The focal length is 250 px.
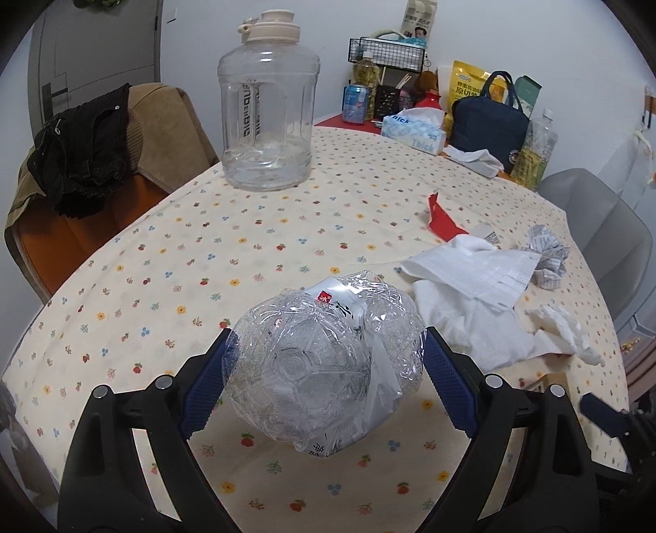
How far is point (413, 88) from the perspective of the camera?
0.692 m

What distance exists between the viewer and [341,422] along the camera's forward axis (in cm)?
8.4

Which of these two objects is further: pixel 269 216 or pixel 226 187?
pixel 226 187

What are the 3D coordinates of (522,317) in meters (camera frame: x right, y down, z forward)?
(0.184, 0.052, 0.183)

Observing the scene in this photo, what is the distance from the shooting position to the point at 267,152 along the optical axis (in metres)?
0.265

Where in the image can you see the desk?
(164, 263)

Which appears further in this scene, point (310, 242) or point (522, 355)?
point (310, 242)

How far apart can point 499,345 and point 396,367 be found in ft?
0.263

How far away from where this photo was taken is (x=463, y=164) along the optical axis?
47.0 cm

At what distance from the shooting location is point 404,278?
20.6cm

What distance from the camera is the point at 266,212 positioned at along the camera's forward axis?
25.6cm

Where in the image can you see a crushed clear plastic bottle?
(324,361)

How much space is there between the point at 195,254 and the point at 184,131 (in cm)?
34.2

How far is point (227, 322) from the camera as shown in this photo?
15.8 cm

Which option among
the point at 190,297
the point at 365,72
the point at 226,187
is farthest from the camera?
the point at 365,72

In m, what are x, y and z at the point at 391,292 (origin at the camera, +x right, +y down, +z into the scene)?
(0.031, 0.015, 0.118)

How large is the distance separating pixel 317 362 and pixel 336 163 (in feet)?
1.117

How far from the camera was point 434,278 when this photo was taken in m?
0.170

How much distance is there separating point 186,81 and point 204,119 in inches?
10.99
